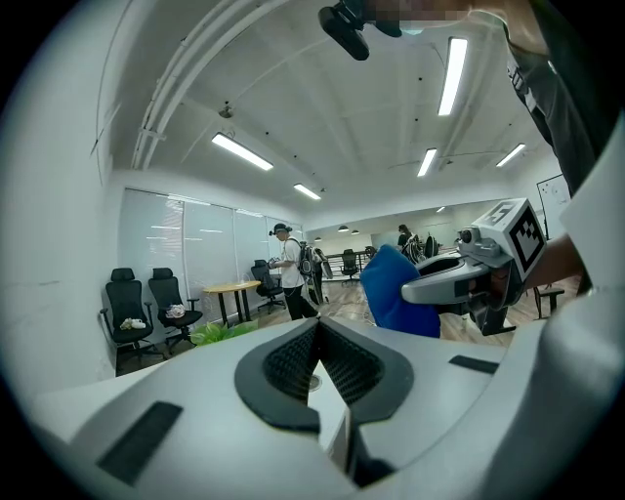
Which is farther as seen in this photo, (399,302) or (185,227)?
(185,227)

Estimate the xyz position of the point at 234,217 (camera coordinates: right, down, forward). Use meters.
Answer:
(-1.813, -0.696, 3.036)

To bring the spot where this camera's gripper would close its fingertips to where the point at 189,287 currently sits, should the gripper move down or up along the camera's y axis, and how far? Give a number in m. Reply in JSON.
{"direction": "down", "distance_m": 0.619}

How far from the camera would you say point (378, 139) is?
113.55 inches

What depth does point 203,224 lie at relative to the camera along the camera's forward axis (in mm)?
2389

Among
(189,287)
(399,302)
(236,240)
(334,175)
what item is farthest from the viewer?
(334,175)

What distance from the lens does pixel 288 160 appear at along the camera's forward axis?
3314 millimetres

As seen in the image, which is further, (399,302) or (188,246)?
(188,246)

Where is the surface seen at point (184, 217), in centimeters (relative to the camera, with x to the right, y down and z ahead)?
(-229.4, -54.1, 204.6)

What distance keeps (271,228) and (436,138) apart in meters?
4.96

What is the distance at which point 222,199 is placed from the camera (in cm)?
277.5

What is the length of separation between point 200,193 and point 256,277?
208.2 centimetres

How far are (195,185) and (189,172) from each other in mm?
277

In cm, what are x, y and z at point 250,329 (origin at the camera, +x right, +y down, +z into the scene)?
(-17.4, 21.8, 34.6)

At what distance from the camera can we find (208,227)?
247.4 cm

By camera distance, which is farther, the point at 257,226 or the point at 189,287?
the point at 257,226

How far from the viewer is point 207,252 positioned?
7.924ft

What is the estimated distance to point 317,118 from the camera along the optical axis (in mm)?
2327

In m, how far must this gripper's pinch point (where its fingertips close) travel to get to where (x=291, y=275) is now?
1.79

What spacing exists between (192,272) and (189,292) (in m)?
0.34

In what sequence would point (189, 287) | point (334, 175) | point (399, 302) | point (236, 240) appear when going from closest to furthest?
1. point (399, 302)
2. point (189, 287)
3. point (236, 240)
4. point (334, 175)

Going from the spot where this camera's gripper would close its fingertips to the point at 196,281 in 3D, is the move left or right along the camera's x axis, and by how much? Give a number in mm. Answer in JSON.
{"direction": "left", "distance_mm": 2099}

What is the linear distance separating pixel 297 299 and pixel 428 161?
3639mm

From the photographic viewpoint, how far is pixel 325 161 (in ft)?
12.28

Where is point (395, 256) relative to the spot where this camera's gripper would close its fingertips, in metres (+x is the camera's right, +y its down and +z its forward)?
(0.101, -0.042, 0.078)

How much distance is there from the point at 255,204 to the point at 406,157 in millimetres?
4452

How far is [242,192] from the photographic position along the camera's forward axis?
128.70 inches
